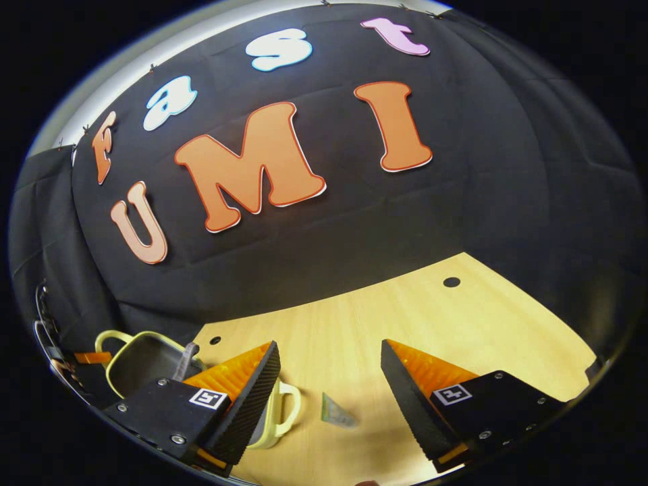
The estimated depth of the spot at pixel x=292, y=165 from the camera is 49 centimeters.
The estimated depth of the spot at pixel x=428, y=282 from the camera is 60 centimeters.
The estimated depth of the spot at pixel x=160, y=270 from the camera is 60 centimeters.
